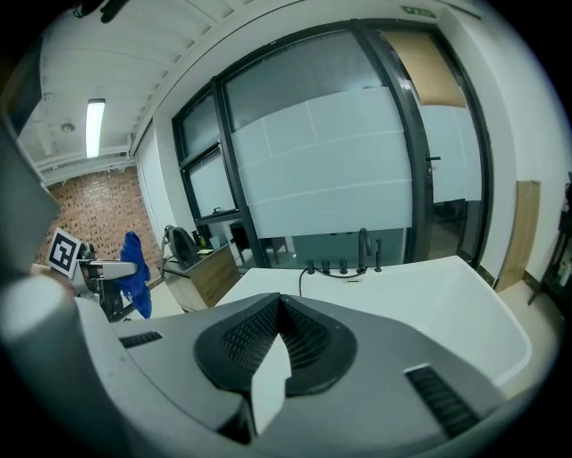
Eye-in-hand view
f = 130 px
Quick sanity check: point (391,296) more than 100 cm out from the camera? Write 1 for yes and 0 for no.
0
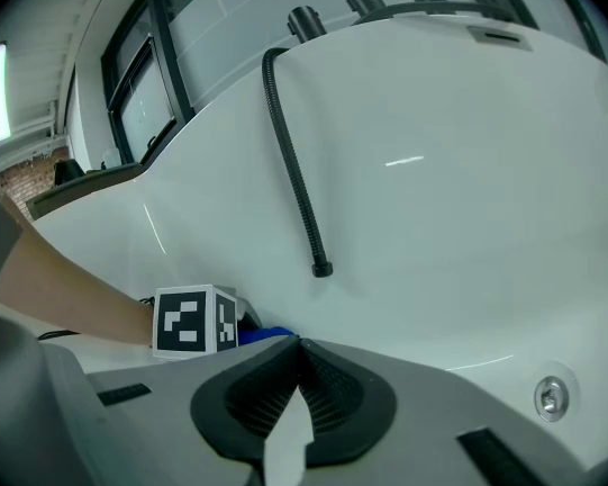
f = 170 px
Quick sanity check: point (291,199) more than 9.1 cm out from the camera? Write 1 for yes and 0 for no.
1
